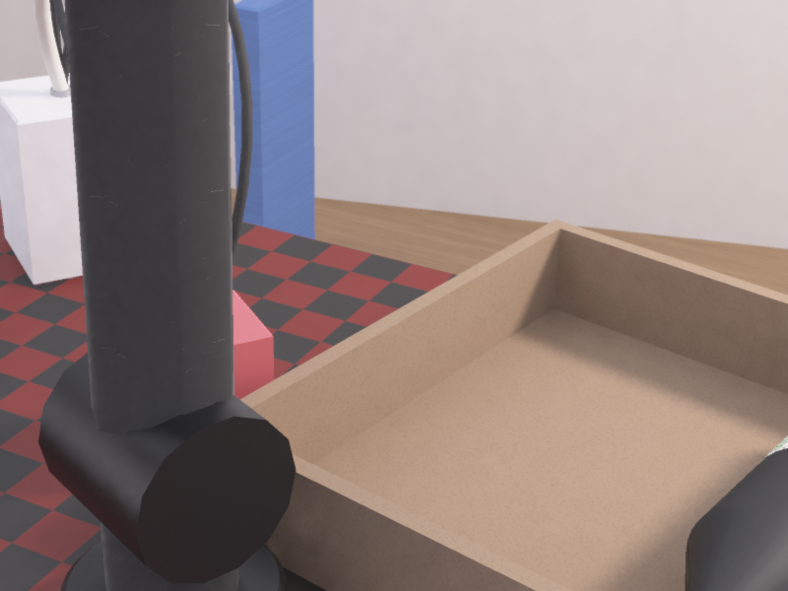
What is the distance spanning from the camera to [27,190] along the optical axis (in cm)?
119.5

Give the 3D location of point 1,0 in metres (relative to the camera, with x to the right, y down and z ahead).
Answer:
(-0.922, -0.693, 3.491)

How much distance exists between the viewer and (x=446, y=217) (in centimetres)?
345.7

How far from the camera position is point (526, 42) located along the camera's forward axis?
10.689ft

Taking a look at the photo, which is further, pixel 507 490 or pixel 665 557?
pixel 507 490

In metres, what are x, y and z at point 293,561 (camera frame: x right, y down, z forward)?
(-0.061, 0.162, 0.902)

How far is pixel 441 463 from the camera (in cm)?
100.8

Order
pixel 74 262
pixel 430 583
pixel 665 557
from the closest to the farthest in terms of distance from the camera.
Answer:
1. pixel 430 583
2. pixel 665 557
3. pixel 74 262

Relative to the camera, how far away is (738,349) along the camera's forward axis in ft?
3.645

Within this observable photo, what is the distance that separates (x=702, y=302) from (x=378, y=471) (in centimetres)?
29.2

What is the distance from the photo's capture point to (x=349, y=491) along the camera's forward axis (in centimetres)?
85.3

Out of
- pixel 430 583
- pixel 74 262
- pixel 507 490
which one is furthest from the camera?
pixel 74 262

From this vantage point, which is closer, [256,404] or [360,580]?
[360,580]

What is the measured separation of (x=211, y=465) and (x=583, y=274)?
0.501 meters

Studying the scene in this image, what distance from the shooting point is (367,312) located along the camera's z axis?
120.4cm

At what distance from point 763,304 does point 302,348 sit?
0.348 metres

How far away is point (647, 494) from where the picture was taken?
98.0cm

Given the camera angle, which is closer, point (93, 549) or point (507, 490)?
point (93, 549)

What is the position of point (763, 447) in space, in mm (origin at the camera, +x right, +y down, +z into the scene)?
(257, 106, 1033)

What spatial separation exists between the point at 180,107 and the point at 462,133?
2.735m

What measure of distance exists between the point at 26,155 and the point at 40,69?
2.470m

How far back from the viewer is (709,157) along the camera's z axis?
3.283 meters

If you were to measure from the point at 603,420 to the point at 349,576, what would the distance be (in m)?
0.269
